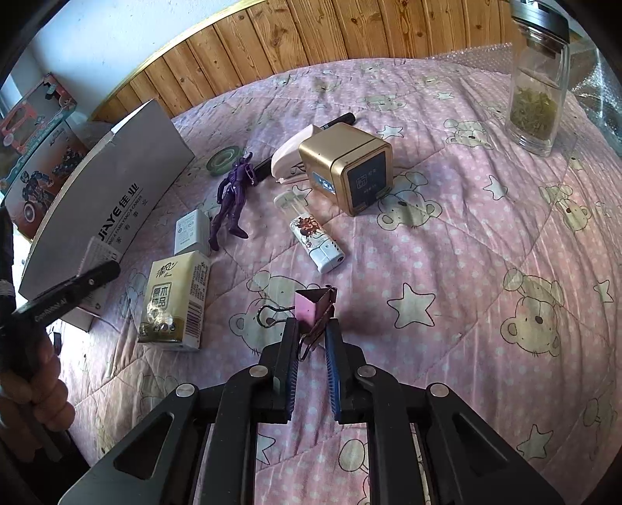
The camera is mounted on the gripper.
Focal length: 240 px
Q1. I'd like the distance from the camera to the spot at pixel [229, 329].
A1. Around 153 mm.

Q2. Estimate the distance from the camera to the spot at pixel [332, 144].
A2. Somewhere near 151 mm.

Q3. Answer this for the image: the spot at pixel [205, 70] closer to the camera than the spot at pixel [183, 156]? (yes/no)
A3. No

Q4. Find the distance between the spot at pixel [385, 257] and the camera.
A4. 148 mm, roughly.

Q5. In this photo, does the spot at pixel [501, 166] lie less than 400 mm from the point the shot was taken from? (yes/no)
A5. Yes

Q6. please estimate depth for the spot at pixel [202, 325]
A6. Close to 161 mm.

